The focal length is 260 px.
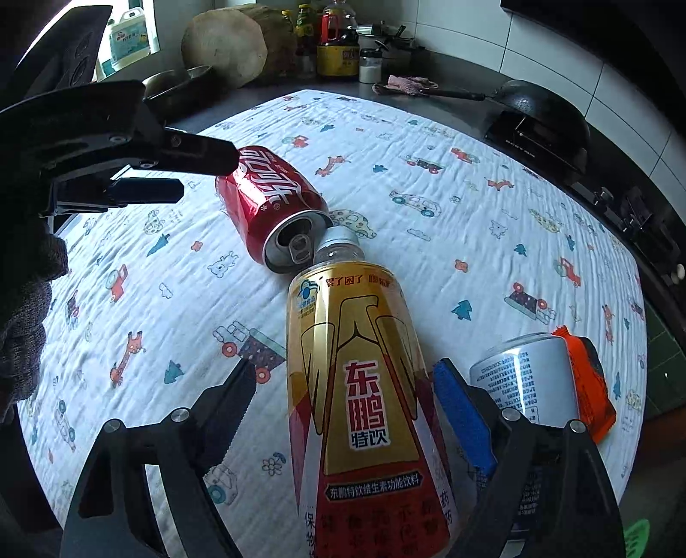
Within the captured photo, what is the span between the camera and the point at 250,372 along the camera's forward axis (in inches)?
4.16

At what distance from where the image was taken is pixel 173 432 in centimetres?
6.1

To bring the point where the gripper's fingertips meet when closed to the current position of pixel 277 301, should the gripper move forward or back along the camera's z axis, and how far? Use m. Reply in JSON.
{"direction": "forward", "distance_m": 0.058}

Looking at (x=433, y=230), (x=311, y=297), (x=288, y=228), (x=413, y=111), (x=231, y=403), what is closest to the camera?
(x=231, y=403)

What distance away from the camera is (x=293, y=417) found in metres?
0.099

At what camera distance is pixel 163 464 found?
48 millimetres

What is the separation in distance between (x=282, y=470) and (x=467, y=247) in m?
0.228

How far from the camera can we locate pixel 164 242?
21.9cm

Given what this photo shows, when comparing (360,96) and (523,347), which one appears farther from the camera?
(360,96)

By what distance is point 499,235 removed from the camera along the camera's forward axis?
0.230m

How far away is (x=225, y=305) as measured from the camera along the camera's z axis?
184mm

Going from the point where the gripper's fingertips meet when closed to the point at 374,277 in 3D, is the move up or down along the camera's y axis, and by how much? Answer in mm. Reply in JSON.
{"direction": "up", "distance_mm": 43}

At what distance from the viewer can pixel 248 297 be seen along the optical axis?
188 mm

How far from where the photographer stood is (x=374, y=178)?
0.269 m

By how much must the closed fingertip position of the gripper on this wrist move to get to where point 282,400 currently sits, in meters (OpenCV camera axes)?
(-0.038, 0.030, 0.021)

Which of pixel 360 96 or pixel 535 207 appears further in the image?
pixel 360 96

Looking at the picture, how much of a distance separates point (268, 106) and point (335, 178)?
1.048ft

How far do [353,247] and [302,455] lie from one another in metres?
0.116

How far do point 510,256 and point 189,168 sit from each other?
10.27 inches

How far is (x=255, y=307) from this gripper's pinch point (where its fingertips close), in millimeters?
88

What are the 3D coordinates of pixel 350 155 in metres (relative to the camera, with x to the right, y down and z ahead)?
(0.011, -0.168, 0.295)

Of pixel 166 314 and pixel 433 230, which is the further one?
pixel 433 230

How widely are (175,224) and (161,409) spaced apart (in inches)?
7.32

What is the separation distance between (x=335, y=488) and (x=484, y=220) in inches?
10.50

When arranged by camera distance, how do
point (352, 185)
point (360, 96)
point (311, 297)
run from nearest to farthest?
point (311, 297)
point (352, 185)
point (360, 96)

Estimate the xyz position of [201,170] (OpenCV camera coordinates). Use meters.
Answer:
(-0.062, -0.054, 0.096)

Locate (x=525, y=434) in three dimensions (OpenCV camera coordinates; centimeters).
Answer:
(5.8, 4.5, 5.9)
